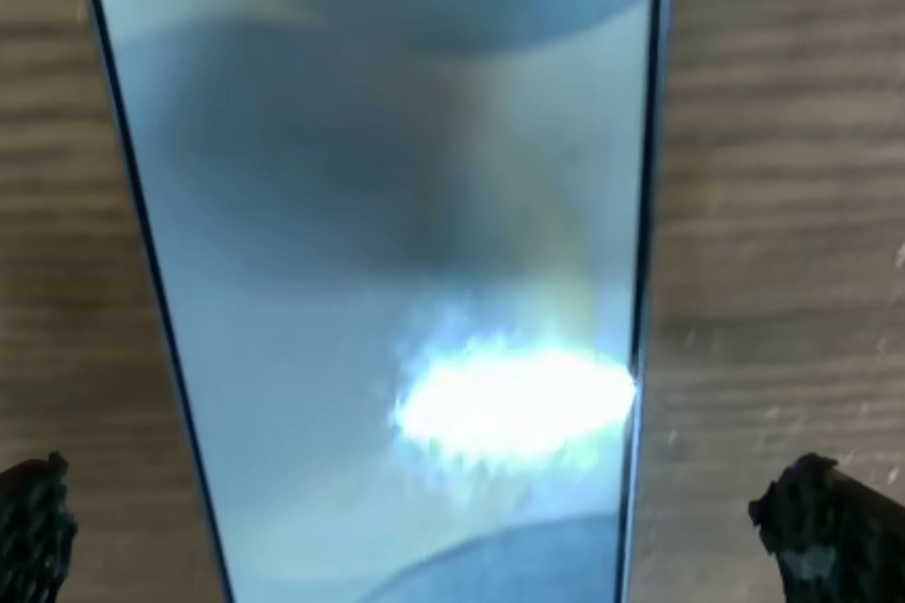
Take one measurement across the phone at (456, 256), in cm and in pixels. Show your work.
True size: about 7.9 cm
Edges: (149, 256), (645, 256)
Size in pixels = 645 - 149 = 496 px
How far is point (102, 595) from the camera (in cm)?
14.3
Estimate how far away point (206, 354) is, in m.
0.115
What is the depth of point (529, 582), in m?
0.130
